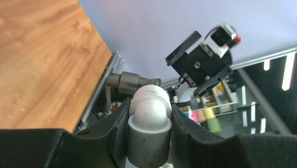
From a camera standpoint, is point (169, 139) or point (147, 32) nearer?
point (169, 139)

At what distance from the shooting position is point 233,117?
4.178 m

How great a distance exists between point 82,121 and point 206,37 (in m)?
0.429

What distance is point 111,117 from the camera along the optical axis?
0.097 metres

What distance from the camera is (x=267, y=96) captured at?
3906 mm

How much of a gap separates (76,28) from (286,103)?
4.295 m

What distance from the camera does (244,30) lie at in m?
0.704

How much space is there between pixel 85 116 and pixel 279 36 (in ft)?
3.000

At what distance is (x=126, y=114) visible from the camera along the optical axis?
0.111 m

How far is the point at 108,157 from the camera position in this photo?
6.9 centimetres

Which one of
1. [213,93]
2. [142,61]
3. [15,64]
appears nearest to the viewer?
[15,64]

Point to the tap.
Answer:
(127, 82)

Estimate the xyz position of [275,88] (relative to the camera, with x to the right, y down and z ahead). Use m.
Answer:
(2.928, 0.074, 3.527)

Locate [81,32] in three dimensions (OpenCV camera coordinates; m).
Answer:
(-0.269, -0.206, 0.581)

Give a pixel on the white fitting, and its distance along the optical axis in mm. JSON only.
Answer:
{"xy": [150, 108], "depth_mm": 107}

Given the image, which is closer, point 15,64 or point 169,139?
point 169,139

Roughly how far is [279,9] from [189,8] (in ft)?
1.241

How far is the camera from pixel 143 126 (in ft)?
0.337

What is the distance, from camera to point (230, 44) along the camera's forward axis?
0.352 metres
